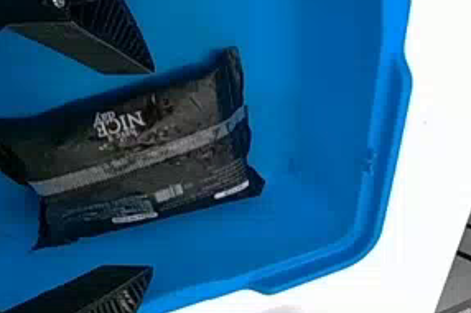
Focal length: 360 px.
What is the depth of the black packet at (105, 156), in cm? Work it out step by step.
Actual size ≈ 12.5 cm
Endpoints: (15, 180), (248, 120)
Size in the image = √((248 - 15)² + (180 - 120)²) = 241 px
Depth = focal length × actual size / size in the image = 360 × 12.5 / 241 = 18.7 cm
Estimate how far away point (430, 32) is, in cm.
24.7
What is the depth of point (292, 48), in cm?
21.2
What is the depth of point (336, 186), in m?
0.221
